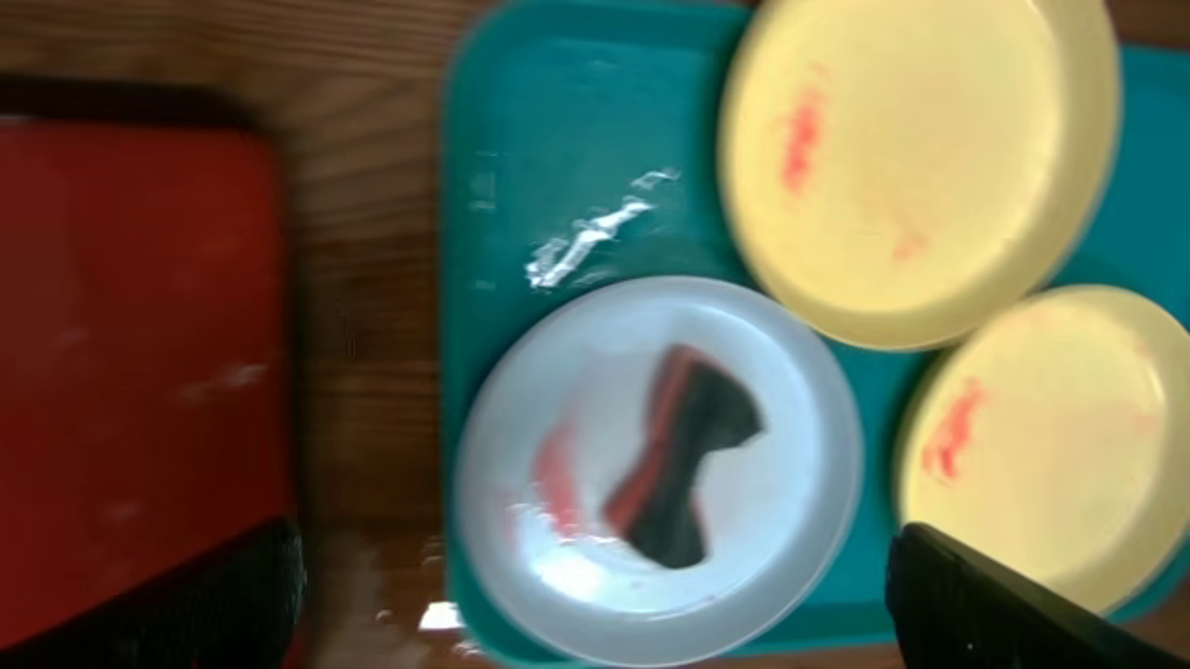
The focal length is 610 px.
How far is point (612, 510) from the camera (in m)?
0.288
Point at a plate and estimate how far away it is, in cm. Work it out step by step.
Pixel: (662, 350)
Edge pixels: (456, 472), (861, 472)
Span in pixels = 861 - 456 = 405 px
Real span: about 19.5 cm
Depth = focal length * real span / span in pixels = 610 * 19.5 / 405 = 29.4 cm
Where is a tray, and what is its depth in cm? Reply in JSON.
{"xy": [581, 112], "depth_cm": 25.6}
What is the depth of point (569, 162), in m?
0.259
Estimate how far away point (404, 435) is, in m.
0.269
